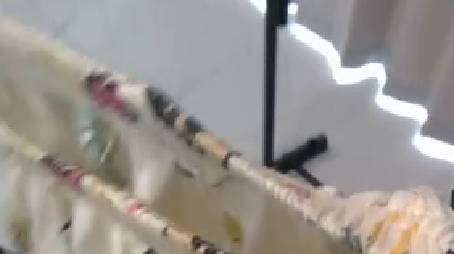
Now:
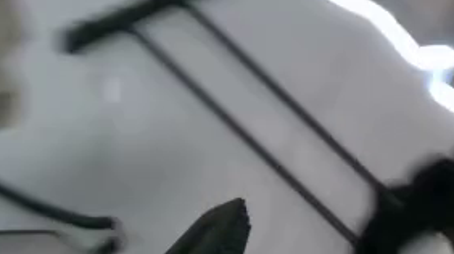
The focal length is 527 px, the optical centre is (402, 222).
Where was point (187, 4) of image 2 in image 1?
[301, 168]
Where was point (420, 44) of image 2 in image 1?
out of view
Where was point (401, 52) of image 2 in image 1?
out of view
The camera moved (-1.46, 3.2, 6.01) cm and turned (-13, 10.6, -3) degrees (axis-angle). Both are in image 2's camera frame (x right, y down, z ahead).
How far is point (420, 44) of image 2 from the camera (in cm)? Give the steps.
Same point in image 1: out of view, so can't triangulate
Estimated depth ≈ 142.2 cm
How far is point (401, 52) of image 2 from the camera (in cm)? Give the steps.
Same point in image 1: out of view, so can't triangulate
Estimated depth ≈ 139.8 cm
